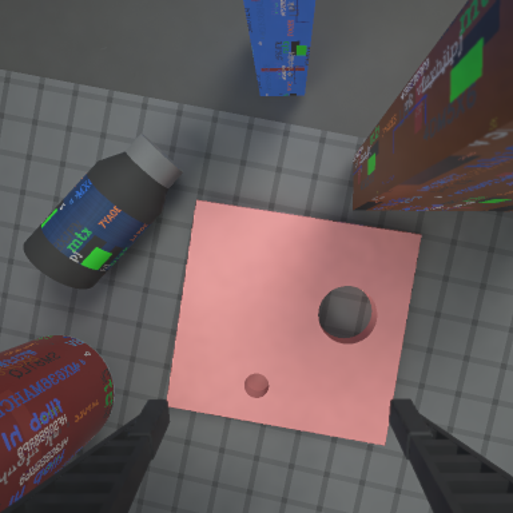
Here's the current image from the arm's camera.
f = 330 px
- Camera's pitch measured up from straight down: 6 degrees
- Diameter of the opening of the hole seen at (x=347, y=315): 0.035 meters
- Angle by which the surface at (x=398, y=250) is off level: 0 degrees
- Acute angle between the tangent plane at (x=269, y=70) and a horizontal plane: 90 degrees
